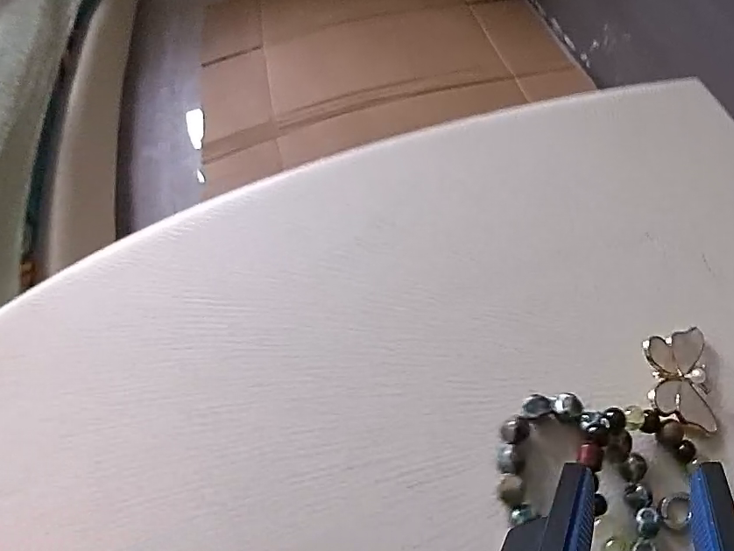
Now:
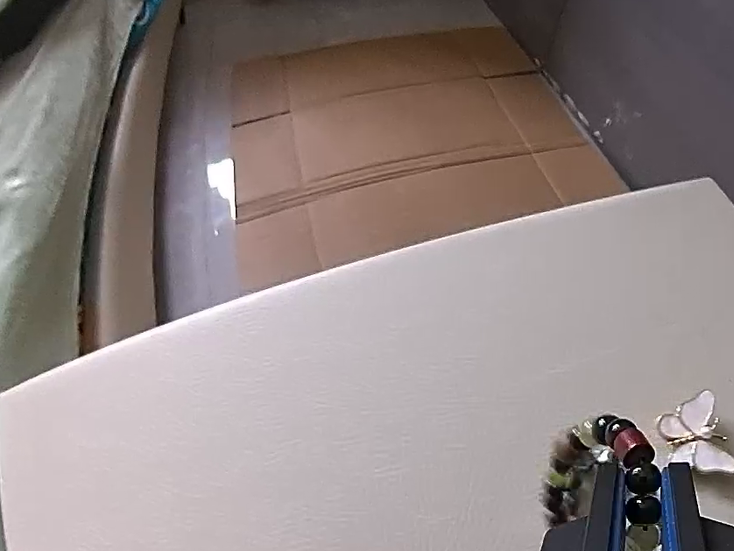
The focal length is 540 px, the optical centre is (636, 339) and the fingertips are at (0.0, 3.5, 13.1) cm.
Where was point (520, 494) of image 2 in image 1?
[469, 448]
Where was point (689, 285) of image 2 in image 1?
[676, 195]
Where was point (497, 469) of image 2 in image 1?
[445, 417]
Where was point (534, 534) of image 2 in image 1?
[485, 500]
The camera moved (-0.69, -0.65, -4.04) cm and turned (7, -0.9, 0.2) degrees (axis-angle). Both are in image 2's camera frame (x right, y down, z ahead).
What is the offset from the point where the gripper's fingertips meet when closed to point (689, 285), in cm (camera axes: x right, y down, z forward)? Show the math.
Match in image 1: (676, 195)
Lens distortion: too large to triangulate
Depth by eye ≈ 28.1 cm
Right of the camera = (x − centre x) × depth ÷ focal length = (689 − 636) × 28.1 ÷ 540 = 2.8 cm
Down from the camera = (y − centre y) × depth ÷ focal length = (285 − 339) × 28.1 ÷ 540 = -2.8 cm
Offset = (right, down, depth) − fingertips = (2.8, -2.8, 28.1) − (0.0, 3.5, 13.1) = (2.8, -6.3, 15.0) cm
Would closing now pinch that exact spot? no
